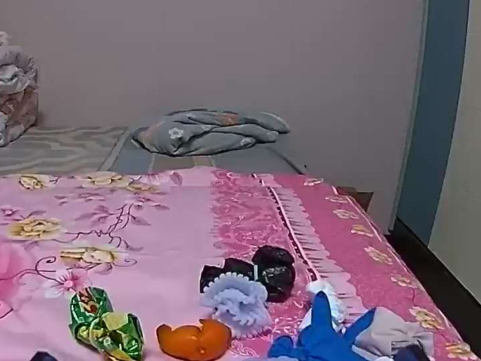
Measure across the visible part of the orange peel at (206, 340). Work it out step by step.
Real size ≈ 7.3 cm
Edges: (159, 347), (232, 337)
Size in the image = sqrt((232 - 159)^2 + (347 - 337)^2) = 74 px
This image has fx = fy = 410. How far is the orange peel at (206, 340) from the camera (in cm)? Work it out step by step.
Depth = focal length * real size / size in the image = 410 * 7.3 / 74 = 40.4 cm
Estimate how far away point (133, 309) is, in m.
0.457
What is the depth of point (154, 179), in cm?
95.8
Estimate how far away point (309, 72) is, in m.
1.740
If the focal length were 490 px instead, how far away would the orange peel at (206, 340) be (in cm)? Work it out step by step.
Depth = focal length * real size / size in the image = 490 * 7.3 / 74 = 48.3 cm
